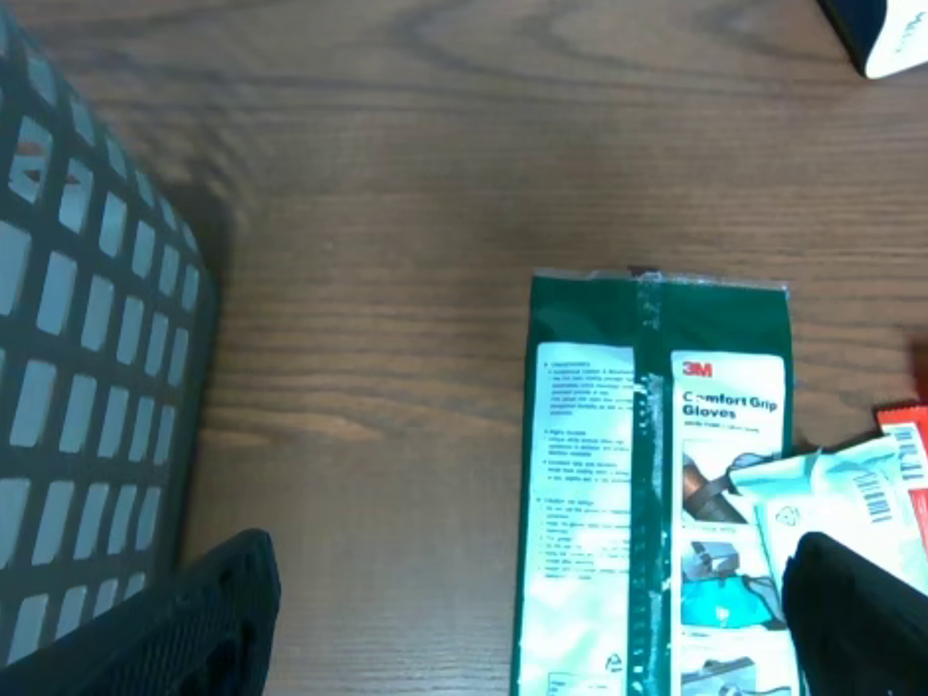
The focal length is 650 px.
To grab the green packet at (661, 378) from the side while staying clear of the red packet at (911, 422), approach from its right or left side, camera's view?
left
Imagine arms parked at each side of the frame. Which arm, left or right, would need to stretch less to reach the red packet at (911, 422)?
right
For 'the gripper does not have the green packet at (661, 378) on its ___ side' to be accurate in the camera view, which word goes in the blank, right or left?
left
